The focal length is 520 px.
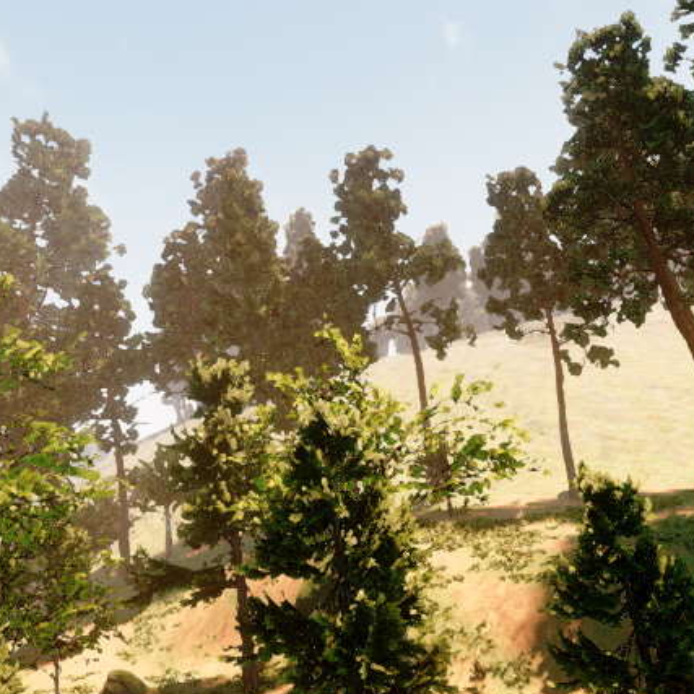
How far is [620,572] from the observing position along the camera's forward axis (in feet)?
30.2

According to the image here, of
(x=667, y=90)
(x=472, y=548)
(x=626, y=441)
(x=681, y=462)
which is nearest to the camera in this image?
(x=667, y=90)

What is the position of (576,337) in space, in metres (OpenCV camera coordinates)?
(10.32, -0.52, 22.90)

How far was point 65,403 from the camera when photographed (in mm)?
49972

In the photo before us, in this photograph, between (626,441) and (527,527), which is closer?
(527,527)

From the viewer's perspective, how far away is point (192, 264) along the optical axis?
5189 centimetres

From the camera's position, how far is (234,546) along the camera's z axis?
23304 millimetres

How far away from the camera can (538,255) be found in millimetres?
35970

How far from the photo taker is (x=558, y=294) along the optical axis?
35.1 m

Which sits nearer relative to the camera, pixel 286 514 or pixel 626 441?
pixel 286 514

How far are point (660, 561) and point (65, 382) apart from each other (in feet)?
160

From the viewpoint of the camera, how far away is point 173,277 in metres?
52.4

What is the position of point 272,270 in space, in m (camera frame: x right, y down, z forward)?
(-6.51, -6.90, 45.74)

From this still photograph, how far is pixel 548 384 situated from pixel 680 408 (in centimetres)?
1857

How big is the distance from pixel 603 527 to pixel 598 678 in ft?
8.12

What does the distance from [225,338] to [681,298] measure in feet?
111

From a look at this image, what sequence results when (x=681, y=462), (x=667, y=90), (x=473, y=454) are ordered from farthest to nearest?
(x=681, y=462), (x=667, y=90), (x=473, y=454)

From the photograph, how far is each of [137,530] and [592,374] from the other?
60764 millimetres

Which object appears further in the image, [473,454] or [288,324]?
[288,324]

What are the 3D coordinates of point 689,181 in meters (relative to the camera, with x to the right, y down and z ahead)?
(15.27, -7.43, 21.91)

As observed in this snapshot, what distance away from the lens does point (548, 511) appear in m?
30.1

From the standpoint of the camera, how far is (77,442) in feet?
53.2

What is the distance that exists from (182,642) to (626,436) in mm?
37945
